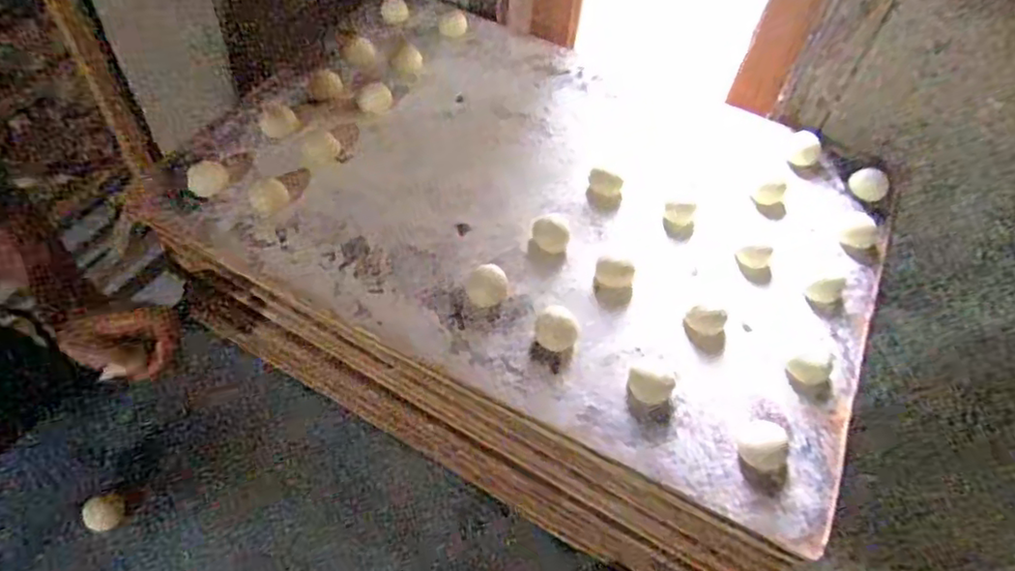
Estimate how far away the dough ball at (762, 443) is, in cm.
43.8
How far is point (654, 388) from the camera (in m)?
0.45
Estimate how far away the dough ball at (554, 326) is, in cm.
48.3
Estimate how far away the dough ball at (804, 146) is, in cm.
62.5
